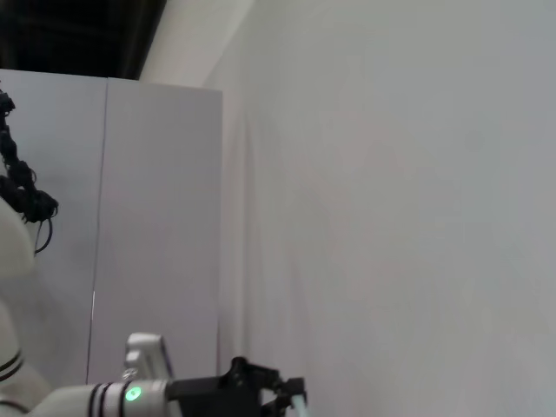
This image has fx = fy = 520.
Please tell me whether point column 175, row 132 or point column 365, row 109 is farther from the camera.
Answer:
That's point column 175, row 132.
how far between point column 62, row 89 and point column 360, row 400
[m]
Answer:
Just about 1.30 m.
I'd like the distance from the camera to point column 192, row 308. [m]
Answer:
1.66 m, roughly.
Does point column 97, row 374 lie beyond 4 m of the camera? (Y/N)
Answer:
N
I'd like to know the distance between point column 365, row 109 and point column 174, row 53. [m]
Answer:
They're about 2.02 m apart.
